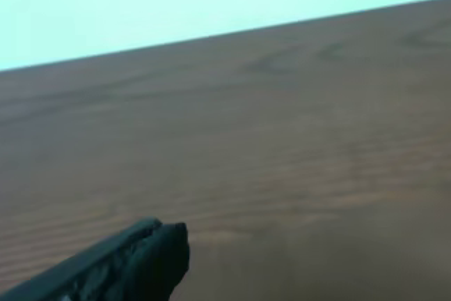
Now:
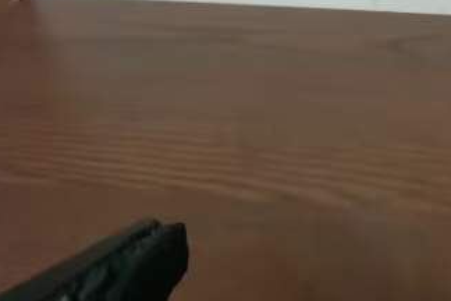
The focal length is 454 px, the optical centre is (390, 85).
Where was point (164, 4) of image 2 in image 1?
[8, 75]
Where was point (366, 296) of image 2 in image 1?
out of view
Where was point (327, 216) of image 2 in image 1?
[228, 254]
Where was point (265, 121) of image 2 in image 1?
[150, 179]
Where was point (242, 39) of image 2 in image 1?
[107, 96]
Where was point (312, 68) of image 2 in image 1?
[185, 111]
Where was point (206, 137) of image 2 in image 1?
[95, 211]
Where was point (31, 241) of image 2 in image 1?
out of view
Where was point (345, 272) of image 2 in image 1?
[253, 298]
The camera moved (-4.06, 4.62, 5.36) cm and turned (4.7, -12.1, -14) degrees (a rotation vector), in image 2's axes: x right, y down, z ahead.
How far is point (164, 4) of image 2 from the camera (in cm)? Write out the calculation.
Match in image 1: (8, 75)
Lens distortion: too large to triangulate
Depth by eye ≈ 62.7 cm
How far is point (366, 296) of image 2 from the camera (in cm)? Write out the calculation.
Match in image 1: out of view, so can't triangulate
Depth by eye ≈ 26.4 cm
